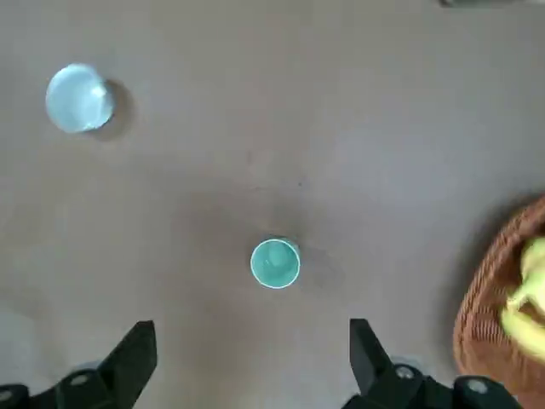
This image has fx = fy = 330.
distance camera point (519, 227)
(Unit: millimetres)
Around 457 mm.
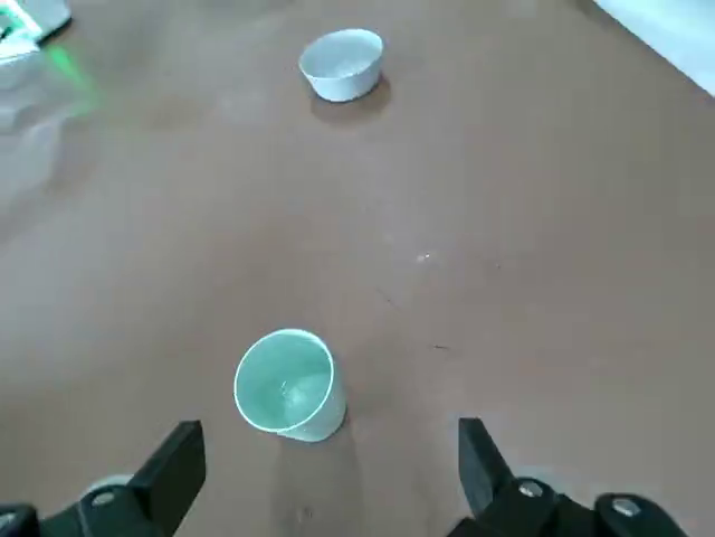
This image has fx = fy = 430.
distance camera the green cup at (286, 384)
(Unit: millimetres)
Around 374 mm.
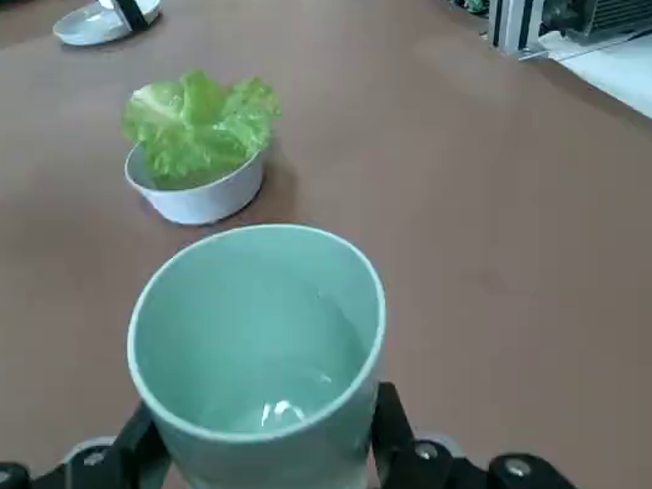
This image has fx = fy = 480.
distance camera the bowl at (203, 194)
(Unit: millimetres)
Around 356 mm.
